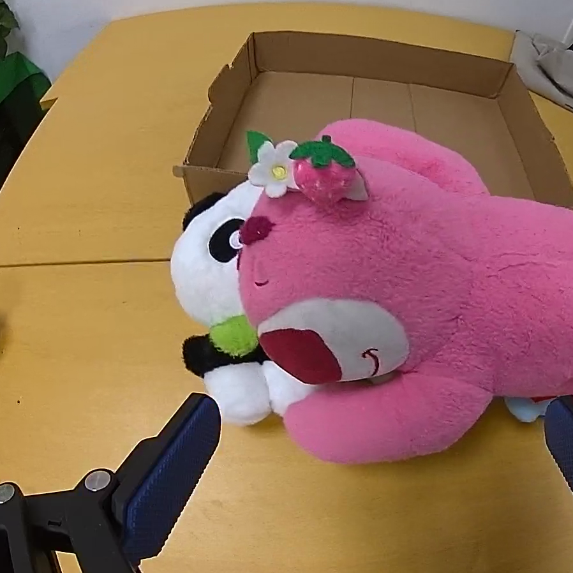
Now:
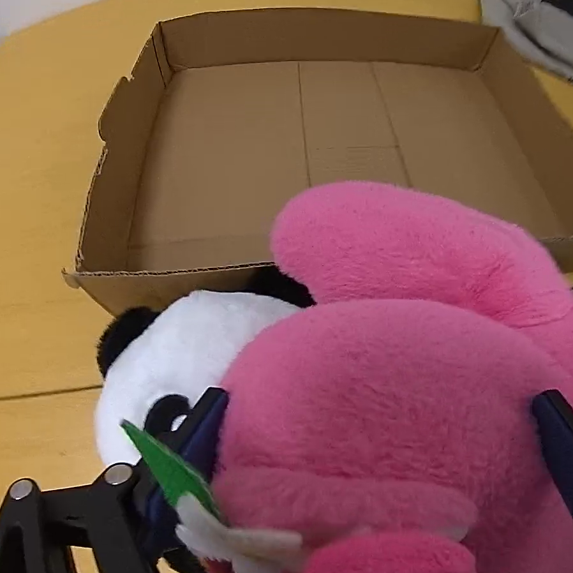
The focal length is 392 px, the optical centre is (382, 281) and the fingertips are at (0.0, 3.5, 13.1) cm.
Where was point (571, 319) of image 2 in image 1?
[481, 196]
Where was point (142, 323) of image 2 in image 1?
[221, 196]
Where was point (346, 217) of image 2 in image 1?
[354, 131]
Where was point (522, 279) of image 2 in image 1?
[450, 173]
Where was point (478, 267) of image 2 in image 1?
[424, 162]
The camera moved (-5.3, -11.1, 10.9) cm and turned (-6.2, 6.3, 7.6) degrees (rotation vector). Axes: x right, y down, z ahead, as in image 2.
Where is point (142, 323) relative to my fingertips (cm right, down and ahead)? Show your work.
Match in image 1: (221, 196)
Lens distortion: too large to triangulate
Estimated depth ≈ 19.9 cm
Right of the camera ≈ -14.1 cm
Down from the camera ≈ 2.5 cm
Offset = (right, down, depth) - fingertips = (-14.1, 2.5, 19.9) - (0.0, 3.5, 13.1) = (-14.1, -1.0, 6.8) cm
Between the fingers? no
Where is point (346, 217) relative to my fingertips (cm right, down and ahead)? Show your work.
Match in image 1: (354, 131)
Lens distortion: too large to triangulate
Estimated depth ≈ 15.4 cm
Right of the camera = (x - centre x) * depth / focal length = (346 - 382) * 15.4 / 392 = -1.4 cm
Down from the camera = (y - centre y) * depth / focal length = (217 - 281) * 15.4 / 392 = -2.5 cm
Offset = (right, down, depth) - fingertips = (-1.4, -2.5, 15.4) - (0.0, 3.5, 13.1) = (-1.4, -6.0, 2.3) cm
Between the fingers? no
